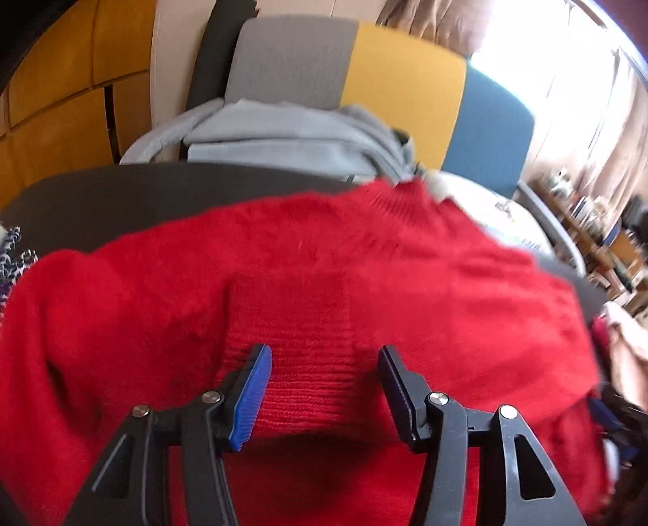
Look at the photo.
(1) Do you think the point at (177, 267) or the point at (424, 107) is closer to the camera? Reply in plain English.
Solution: Between the point at (177, 267) and the point at (424, 107), the one more in the foreground is the point at (177, 267).
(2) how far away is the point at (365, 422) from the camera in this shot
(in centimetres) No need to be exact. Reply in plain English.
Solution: The point at (365, 422) sits 10 cm from the camera.
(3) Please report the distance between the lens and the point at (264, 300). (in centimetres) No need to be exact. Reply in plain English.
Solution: The distance between the camera and the point at (264, 300) comes out to 14 cm.
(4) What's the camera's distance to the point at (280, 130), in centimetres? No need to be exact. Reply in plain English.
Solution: Along the camera's viewing axis, the point at (280, 130) is 47 cm out.
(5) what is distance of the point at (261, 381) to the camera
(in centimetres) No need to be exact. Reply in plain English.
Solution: Relative to the camera, the point at (261, 381) sits at a depth of 10 cm.
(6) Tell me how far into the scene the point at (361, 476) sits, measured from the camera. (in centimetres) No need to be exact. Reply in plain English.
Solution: Seen from the camera, the point at (361, 476) lies at a depth of 9 cm.
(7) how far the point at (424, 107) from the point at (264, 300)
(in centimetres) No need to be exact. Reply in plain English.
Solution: Going straight from the point at (424, 107) to the point at (264, 300) covers 80 cm.
